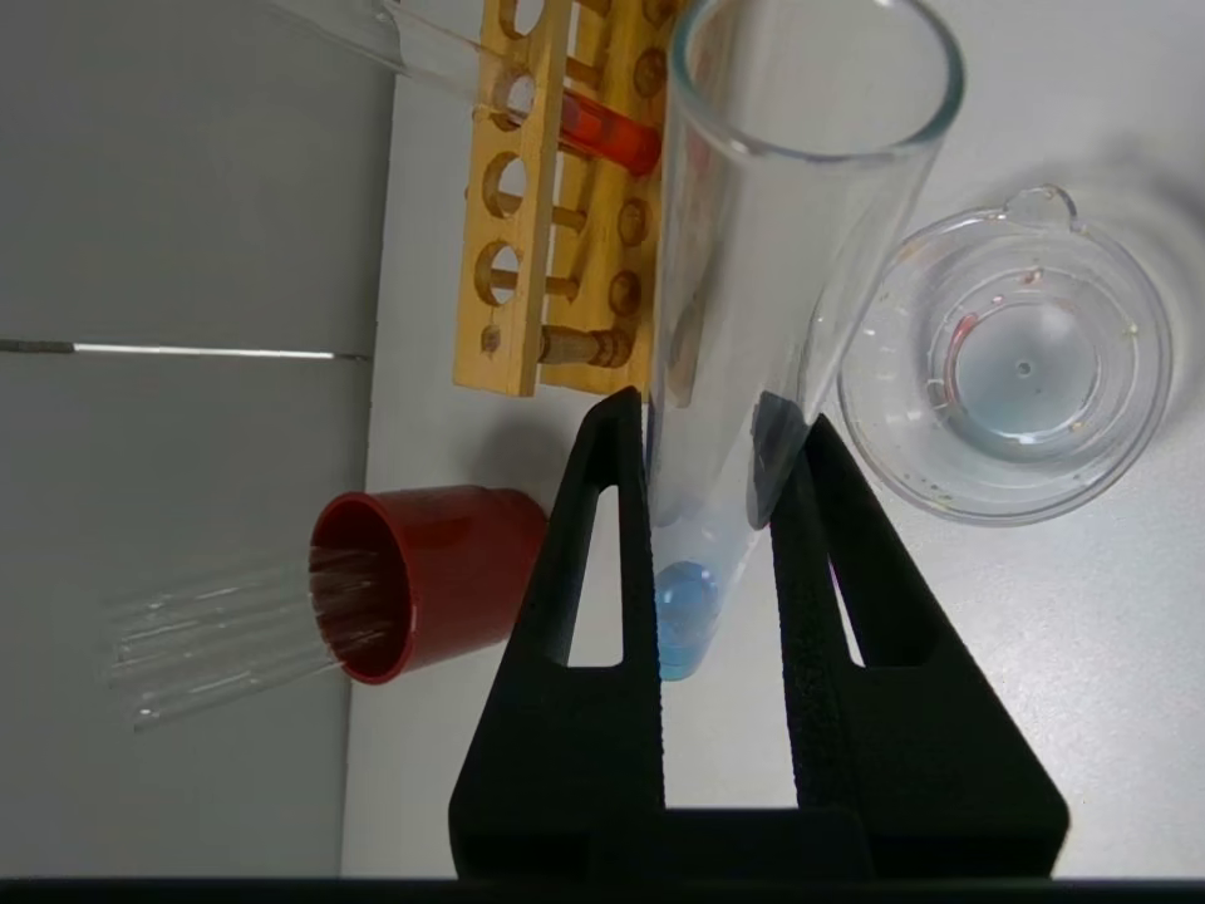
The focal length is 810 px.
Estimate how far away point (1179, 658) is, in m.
0.235
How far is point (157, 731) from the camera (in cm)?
43.8
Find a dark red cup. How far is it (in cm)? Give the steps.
Location: (455, 535)
Edges: (424, 489), (435, 661)
Apparent size = √((435 − 424)² + (661 − 489)²) = 172 px
Real size ≈ 7.3 cm
Distance = focal length × real size / apparent size = 810 × 7.3 / 172 = 34.4 cm
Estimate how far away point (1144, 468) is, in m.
0.238
